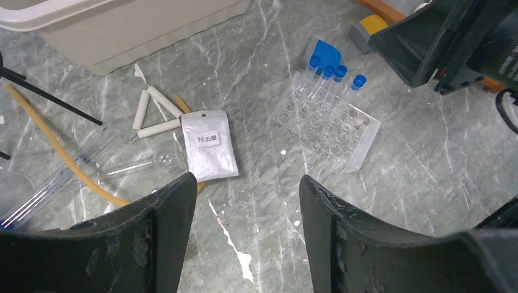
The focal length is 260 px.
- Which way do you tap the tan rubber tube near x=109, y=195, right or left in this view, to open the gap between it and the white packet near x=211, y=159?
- Left.
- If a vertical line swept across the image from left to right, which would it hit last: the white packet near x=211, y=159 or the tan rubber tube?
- The white packet.
